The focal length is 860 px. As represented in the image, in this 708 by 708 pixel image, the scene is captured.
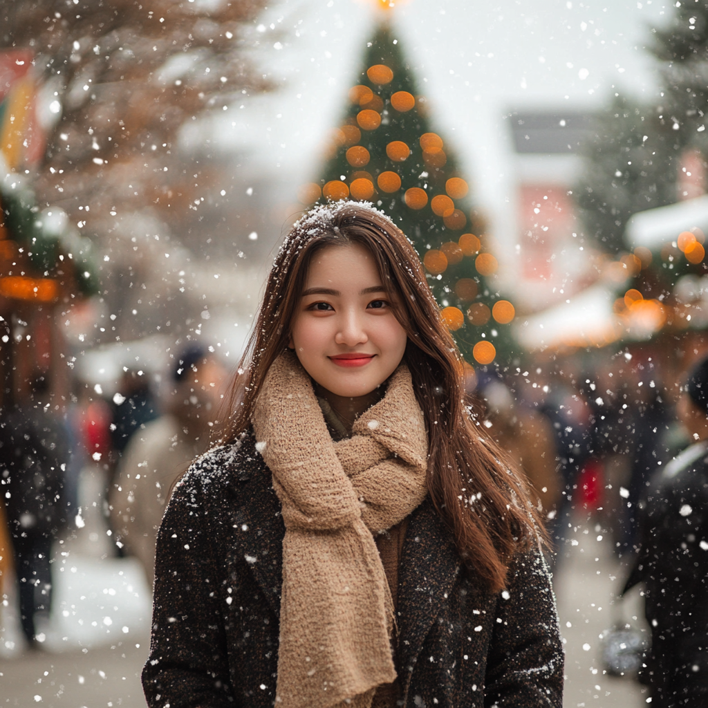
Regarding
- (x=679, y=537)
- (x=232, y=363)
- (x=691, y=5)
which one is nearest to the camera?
(x=679, y=537)

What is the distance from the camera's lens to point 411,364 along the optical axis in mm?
1928

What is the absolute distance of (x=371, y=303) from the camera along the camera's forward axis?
1814mm

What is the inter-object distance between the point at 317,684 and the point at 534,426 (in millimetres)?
4408

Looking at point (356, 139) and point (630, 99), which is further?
point (630, 99)

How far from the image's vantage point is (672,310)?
36.7 ft

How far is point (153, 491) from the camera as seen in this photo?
393 cm

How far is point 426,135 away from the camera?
9469 millimetres

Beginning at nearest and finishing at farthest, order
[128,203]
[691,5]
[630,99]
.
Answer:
[128,203]
[691,5]
[630,99]

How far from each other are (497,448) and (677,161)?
19829 mm

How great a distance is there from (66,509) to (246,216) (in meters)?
18.4

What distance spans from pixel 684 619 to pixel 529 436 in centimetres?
317

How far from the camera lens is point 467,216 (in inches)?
383

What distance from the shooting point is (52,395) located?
7223 mm

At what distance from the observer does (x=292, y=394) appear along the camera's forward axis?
184 centimetres

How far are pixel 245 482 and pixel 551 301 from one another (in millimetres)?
43619

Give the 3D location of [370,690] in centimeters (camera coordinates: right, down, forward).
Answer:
(3, 65, 167)

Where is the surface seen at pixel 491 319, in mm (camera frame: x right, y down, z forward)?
(1588, -394, 9867)

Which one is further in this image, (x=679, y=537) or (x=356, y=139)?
(x=356, y=139)

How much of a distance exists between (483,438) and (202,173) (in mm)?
11379

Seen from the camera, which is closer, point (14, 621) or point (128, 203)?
point (14, 621)

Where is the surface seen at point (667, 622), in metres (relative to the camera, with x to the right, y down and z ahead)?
(0.99, 0.85, 2.71)

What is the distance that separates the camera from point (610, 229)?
84.9 ft
